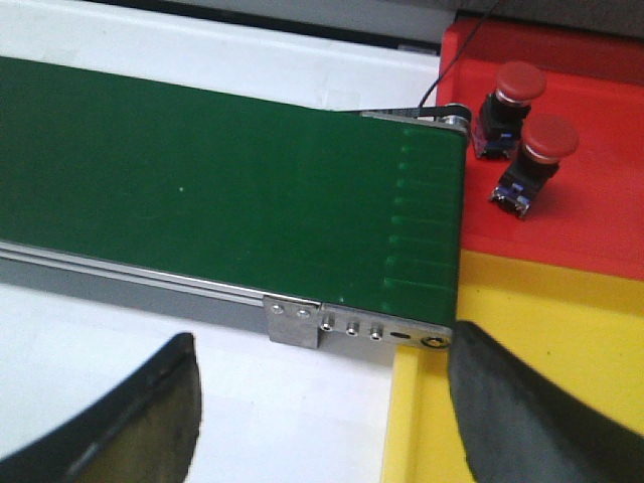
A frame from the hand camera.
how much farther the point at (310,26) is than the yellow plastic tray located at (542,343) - 7 inches
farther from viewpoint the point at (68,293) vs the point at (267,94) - the point at (267,94)
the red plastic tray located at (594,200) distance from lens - 16 inches
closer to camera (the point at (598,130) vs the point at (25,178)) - the point at (25,178)
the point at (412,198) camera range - 13 inches
